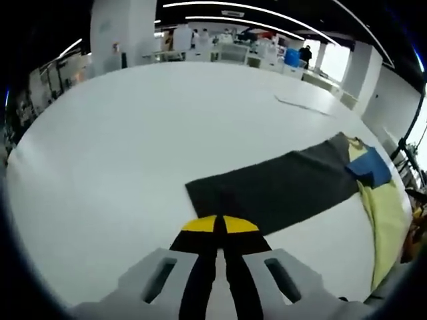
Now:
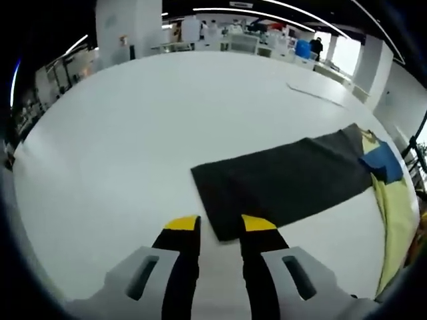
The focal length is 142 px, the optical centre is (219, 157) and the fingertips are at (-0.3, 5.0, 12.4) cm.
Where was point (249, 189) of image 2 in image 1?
[239, 201]
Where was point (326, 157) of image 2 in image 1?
[313, 168]
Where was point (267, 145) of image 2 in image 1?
[255, 160]
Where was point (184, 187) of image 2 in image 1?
[178, 200]
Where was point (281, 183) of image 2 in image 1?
[269, 195]
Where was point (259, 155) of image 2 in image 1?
[248, 169]
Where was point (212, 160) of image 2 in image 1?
[204, 175]
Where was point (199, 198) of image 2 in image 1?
[194, 211]
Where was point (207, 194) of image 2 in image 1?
[199, 208]
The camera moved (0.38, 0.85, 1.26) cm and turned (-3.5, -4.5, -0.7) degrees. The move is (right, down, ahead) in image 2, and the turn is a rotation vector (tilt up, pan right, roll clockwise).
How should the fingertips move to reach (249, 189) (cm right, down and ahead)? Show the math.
In image 1: (239, 201)
Lens distortion: small
Corrected for the turn = (239, 201) rotated by (3.5, 4.5, 0.7) degrees = (250, 193)
Parallax in y = 193 − 189 = 4 px, too small to triangulate
Depth by eye ≈ 15.0 cm
Right of the camera = (x − centre x) × depth / focal length = (249 − 219) × 15.0 / 142 = 3.2 cm
Down from the camera = (y − centre y) × depth / focal length = (189 − 157) × 15.0 / 142 = 3.4 cm
From the fingertips = (right, down, depth) − fingertips = (3.2, 3.4, 15.0) − (-0.3, 5.0, 12.4) = (3.5, -1.6, 2.6) cm
Between the fingers? no
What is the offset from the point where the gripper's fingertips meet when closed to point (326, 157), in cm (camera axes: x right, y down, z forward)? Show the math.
In image 1: (313, 168)
Lens distortion: too large to triangulate
Depth by eye ≈ 18.2 cm
Right of the camera ≈ 17.4 cm
Down from the camera ≈ -0.1 cm
From the fingertips = (right, down, depth) − fingertips = (17.4, -0.1, 18.2) − (-0.3, 5.0, 12.4) = (17.7, -5.1, 5.8) cm
Between the fingers? no
